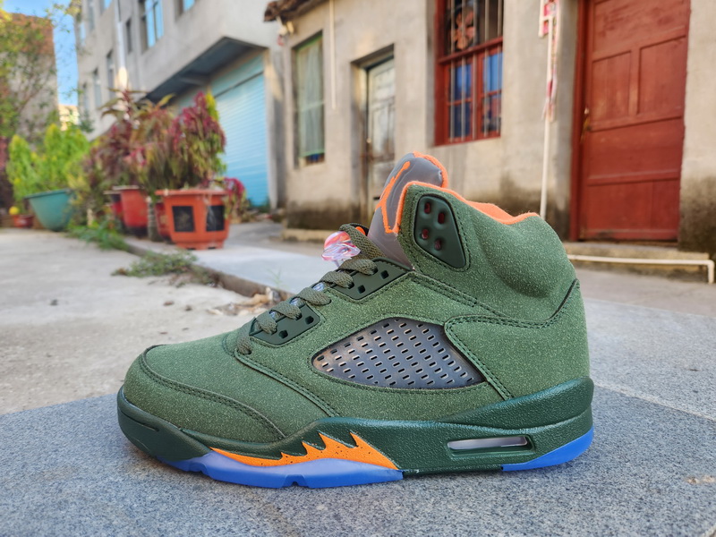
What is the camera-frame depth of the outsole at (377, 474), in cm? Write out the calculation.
Opposite edges: (176, 468), (588, 446)
Real size across the view: about 27.4 cm
Size in the image = sqrt((588 - 176)^2 + (468 - 446)^2) = 413 px
Focal length: about 480 px
Distance from the camera = focal length * real size / size in the image = 480 * 27.4 / 413 = 31.8 cm
